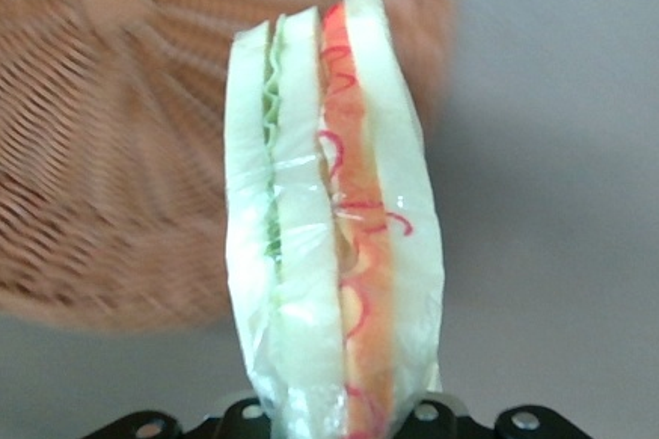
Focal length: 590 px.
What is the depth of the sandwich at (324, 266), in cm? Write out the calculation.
Real size ~ 4.7 cm
Edges: (227, 285), (441, 244)
Size in pixels = sqrt((441 - 227)**2 + (285 - 244)**2) = 218 px
Distance = focal length * real size / size in pixels = 590 * 4.7 / 218 = 12.7 cm
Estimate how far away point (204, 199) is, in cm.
28.5
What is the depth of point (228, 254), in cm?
13.0
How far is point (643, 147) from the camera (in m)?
0.28
